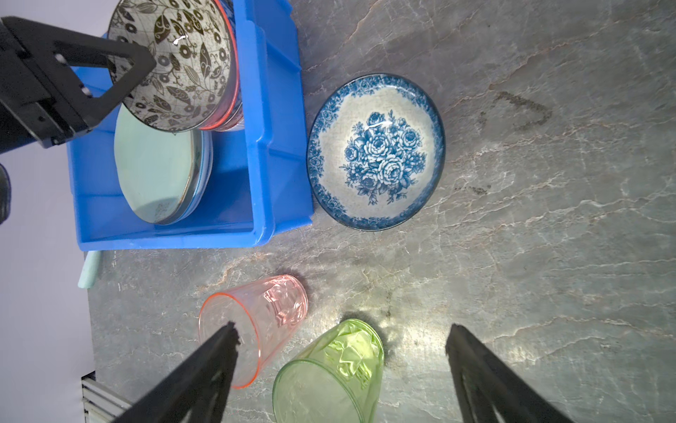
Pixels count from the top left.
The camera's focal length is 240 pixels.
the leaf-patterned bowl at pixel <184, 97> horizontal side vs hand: left
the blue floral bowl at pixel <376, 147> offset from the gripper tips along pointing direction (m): 0.17
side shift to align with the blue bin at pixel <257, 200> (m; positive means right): -0.06
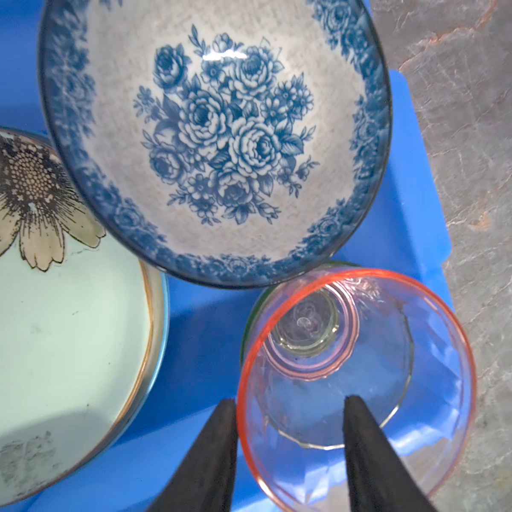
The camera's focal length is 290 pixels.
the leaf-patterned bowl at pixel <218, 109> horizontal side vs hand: left
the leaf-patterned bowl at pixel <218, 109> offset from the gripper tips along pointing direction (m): 0.09
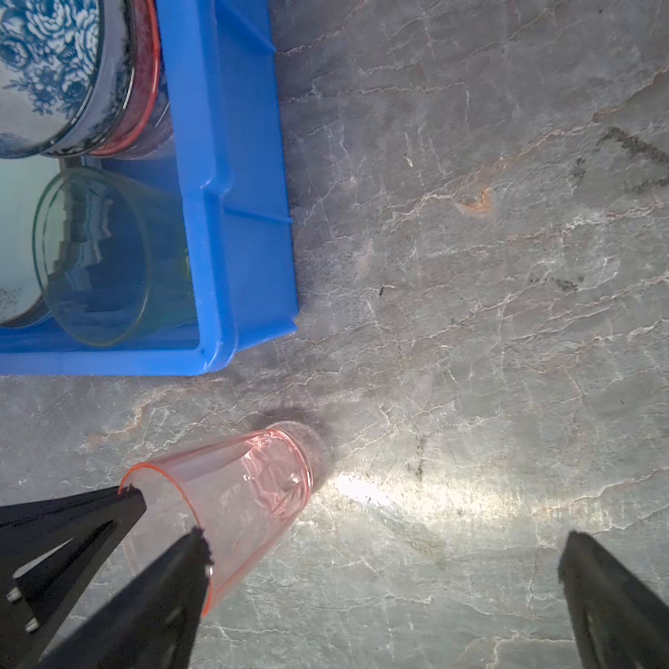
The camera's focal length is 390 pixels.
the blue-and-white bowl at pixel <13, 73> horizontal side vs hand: left
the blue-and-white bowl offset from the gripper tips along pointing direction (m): 0.17
